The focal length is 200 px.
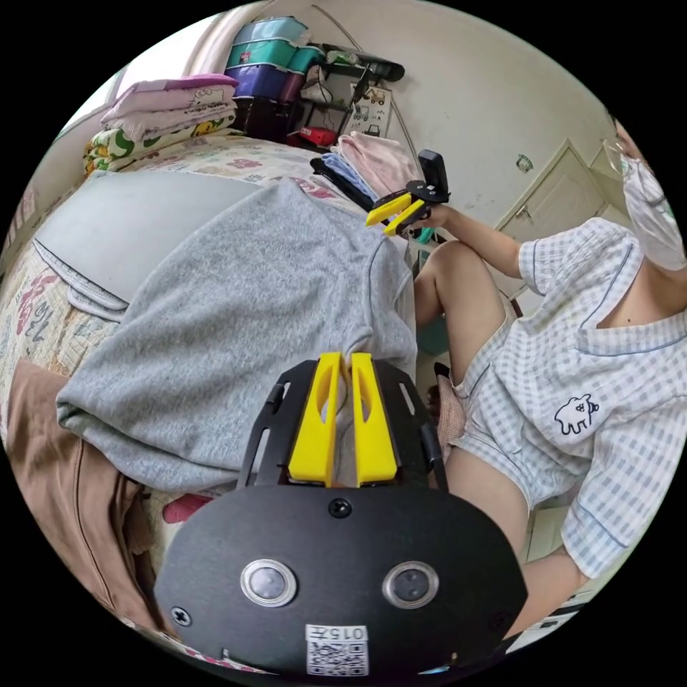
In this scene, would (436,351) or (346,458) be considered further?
(436,351)

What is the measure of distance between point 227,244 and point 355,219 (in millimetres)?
384

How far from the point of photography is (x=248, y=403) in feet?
0.739

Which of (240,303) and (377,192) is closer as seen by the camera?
(240,303)

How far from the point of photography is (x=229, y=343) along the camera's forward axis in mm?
246

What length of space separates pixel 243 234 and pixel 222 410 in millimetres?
345

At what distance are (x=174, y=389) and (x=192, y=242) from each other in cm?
28.1

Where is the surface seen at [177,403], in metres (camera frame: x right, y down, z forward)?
(-0.201, 0.064, 0.185)

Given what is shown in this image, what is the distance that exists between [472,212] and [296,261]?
3128 mm

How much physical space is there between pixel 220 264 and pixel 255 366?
203mm

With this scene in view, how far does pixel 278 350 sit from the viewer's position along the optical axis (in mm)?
267

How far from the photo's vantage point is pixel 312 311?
1.046 feet

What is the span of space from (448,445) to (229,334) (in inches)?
23.03

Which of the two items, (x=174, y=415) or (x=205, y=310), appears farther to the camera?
(x=205, y=310)

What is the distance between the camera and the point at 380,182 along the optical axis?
59.5 centimetres

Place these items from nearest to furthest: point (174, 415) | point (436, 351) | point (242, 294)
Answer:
point (174, 415), point (242, 294), point (436, 351)

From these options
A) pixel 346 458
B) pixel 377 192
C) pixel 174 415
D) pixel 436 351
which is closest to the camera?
pixel 174 415

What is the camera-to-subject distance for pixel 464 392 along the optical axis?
578 mm

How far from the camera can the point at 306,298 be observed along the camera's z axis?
1.075 ft

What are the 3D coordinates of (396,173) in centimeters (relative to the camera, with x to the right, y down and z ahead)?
(19.0, -65.4, 56.0)

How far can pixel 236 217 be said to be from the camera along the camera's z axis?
35.8cm

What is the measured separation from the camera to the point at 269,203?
427 millimetres

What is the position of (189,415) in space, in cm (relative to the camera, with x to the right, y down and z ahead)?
(-18.0, 7.6, 18.4)
